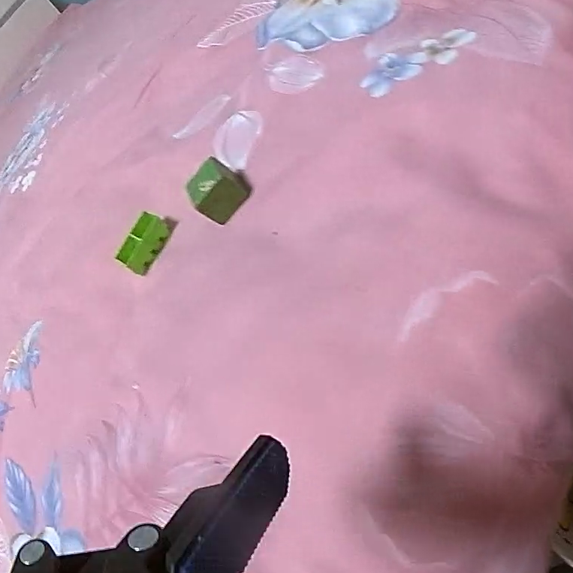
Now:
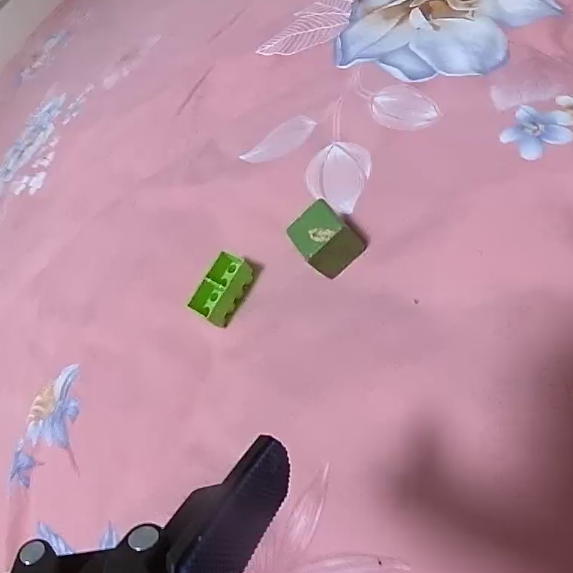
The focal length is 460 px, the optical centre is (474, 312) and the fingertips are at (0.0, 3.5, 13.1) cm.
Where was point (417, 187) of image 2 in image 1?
[292, 138]
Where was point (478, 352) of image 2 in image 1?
[310, 270]
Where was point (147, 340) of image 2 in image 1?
[91, 294]
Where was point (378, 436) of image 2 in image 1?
[231, 351]
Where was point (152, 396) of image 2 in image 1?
[90, 339]
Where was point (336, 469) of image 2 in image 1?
[196, 381]
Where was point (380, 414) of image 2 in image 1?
[236, 332]
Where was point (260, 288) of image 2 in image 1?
[173, 240]
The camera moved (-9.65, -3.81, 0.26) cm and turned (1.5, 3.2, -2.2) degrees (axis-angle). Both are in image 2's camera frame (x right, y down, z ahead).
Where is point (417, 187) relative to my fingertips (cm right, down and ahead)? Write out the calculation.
In image 1: (292, 138)
Lens distortion: too large to triangulate
Estimated depth ≈ 26.6 cm
Right of the camera ≈ -3.4 cm
Down from the camera ≈ -7.5 cm
From the fingertips = (right, down, depth) − fingertips = (-3.4, -7.5, 26.6) − (0.0, 3.5, 13.1) = (-3.4, -11.0, 13.5) cm
Is that point where the fingertips would close? no
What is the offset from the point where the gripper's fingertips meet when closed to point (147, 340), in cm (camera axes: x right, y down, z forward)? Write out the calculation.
In image 1: (91, 294)
Lens distortion: too large to triangulate
Estimated depth ≈ 24.8 cm
Right of the camera ≈ -21.7 cm
Down from the camera ≈ 1.9 cm
From the fingertips = (right, down, depth) − fingertips = (-21.7, 1.9, 24.8) − (0.0, 3.5, 13.1) = (-21.7, -1.6, 11.7) cm
Is that point where the fingertips would close? no
